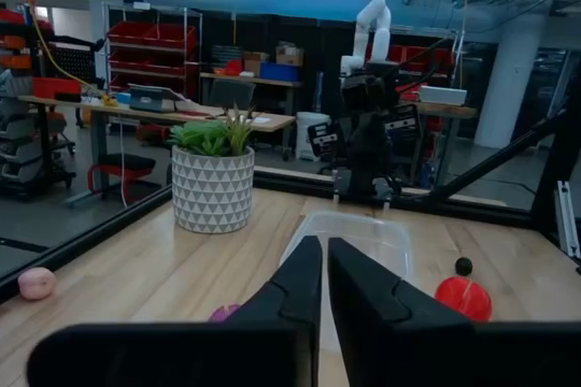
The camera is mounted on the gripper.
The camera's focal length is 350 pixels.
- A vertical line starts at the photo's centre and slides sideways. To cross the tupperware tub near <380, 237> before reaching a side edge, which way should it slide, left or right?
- right
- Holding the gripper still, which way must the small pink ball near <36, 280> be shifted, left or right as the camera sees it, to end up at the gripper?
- right
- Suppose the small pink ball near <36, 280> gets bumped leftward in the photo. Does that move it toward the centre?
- no
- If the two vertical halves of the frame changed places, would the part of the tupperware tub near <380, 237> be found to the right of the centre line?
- no
